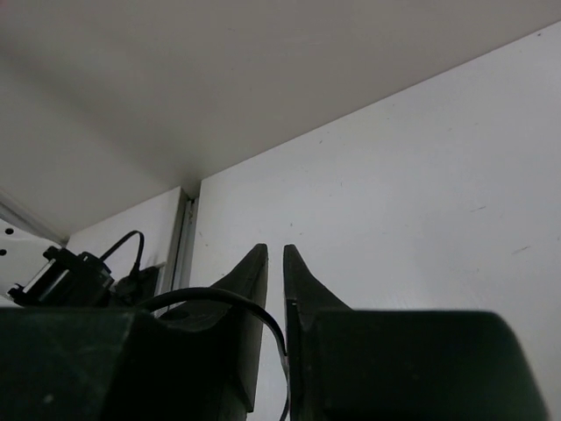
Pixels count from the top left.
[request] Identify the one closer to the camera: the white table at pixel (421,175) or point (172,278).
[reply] the white table at pixel (421,175)
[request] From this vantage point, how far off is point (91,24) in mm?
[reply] 476 mm
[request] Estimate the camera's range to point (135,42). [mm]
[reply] 499 mm
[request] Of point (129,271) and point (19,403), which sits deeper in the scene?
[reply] point (129,271)
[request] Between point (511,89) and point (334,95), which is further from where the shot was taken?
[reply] point (334,95)
